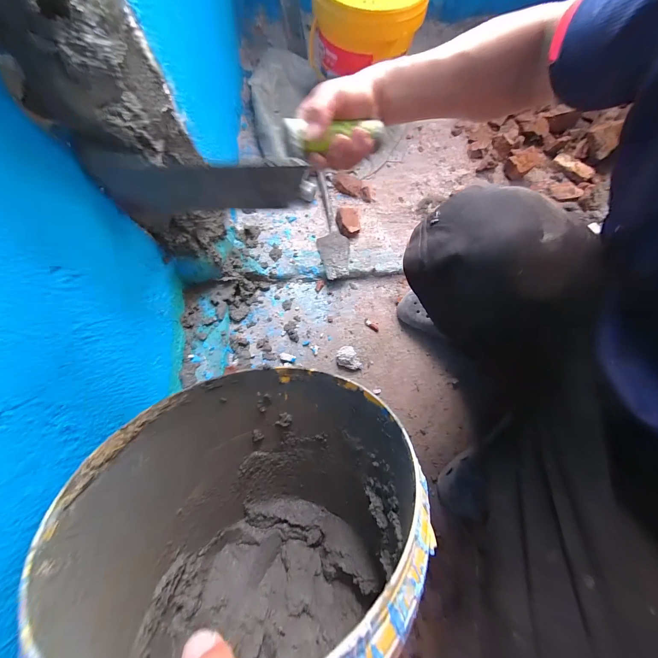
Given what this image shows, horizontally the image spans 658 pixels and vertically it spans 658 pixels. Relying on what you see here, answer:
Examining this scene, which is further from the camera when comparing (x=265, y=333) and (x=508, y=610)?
(x=265, y=333)

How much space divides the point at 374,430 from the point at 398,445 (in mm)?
51

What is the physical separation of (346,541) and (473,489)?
25.1cm

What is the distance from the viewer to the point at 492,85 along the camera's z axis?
1.109 ft

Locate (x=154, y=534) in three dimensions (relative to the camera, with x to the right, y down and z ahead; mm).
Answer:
(-214, 252, 352)

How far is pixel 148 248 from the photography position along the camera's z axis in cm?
46.3

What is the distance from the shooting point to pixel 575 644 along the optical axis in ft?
0.611

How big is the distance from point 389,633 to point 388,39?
0.916 metres

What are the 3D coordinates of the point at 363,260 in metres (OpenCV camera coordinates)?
(0.083, -0.166, 0.694)

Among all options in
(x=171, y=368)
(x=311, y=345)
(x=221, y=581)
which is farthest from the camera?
(x=311, y=345)

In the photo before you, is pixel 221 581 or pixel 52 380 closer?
pixel 52 380

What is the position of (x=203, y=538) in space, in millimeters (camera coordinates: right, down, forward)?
(-191, 318, 436)

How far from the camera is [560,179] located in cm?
76.9

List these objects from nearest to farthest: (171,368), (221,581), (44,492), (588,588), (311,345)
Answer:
(588,588), (44,492), (221,581), (171,368), (311,345)

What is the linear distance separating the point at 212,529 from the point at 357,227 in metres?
0.665

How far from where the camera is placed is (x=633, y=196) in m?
0.240

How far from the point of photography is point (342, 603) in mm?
413

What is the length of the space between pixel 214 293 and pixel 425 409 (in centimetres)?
51.5

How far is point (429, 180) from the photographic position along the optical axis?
2.504 ft

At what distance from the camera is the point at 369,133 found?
0.332 meters

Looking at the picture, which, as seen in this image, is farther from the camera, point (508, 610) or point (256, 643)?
point (256, 643)

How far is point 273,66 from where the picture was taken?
2.620ft

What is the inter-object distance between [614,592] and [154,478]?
0.440 metres
